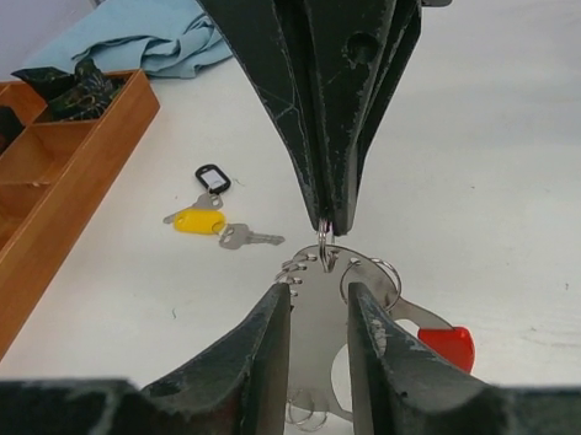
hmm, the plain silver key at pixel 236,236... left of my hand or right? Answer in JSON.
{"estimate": "left"}

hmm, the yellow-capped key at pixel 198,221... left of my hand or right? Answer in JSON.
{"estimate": "left"}

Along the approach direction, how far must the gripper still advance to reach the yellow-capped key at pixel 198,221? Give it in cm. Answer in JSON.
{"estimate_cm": 18.0}

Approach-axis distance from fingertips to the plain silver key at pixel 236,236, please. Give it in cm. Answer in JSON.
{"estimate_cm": 16.1}

